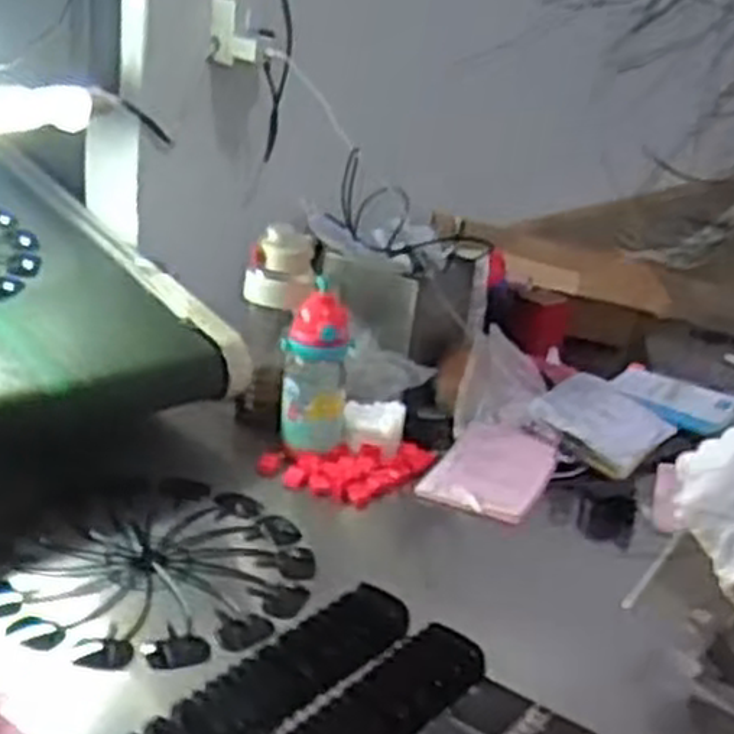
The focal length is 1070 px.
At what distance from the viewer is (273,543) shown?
114.0 centimetres

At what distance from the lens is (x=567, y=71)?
129.6cm

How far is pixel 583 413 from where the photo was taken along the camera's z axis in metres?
1.431

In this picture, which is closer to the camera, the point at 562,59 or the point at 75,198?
the point at 562,59

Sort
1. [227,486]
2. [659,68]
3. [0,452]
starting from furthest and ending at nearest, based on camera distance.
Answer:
[659,68] → [227,486] → [0,452]

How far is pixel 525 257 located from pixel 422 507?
0.505 meters

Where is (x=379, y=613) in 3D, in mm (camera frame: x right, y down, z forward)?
(10, 200, 868)

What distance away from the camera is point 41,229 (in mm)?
1394

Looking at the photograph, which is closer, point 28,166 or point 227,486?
point 227,486

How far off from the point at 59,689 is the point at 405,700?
321 mm

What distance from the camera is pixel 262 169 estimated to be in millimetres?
1541

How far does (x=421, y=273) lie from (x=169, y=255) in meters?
0.392

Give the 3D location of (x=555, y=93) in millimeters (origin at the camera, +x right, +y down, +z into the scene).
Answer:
(236, -343, 1352)

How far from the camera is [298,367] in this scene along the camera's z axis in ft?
4.176

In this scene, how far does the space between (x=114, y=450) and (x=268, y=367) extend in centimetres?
23.8

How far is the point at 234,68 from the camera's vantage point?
141.8 cm

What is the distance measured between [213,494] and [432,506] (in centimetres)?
25.6

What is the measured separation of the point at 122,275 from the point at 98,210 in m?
0.145

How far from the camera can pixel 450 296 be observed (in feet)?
4.726

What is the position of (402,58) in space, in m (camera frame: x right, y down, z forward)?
(0.039, -0.339, 1.177)

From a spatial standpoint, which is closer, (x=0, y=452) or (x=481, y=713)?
(x=481, y=713)

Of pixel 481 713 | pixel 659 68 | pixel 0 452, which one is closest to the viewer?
pixel 481 713

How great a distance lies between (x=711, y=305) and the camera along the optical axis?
182.3 cm
